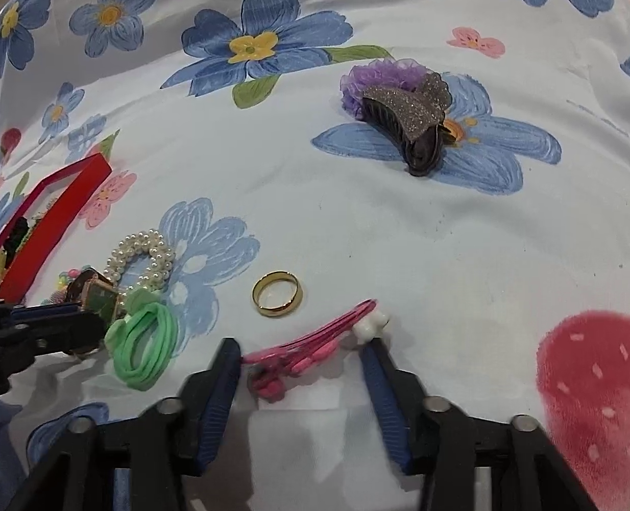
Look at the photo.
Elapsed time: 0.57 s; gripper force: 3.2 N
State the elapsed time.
The elapsed time is 0.57 s.
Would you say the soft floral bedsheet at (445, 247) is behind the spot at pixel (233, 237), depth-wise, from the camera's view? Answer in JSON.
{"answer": false}
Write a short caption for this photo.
Robot gripper among small accessories on floral fabric
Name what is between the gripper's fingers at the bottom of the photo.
A pink hair tie with beads
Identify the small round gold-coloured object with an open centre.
It is a gold-coloured ring.
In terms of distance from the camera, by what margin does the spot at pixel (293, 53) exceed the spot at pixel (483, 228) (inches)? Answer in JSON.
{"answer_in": 7.8}
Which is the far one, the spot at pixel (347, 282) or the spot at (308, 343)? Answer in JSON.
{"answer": "spot at pixel (347, 282)"}
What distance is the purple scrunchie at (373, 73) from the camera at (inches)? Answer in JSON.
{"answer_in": 8.9}
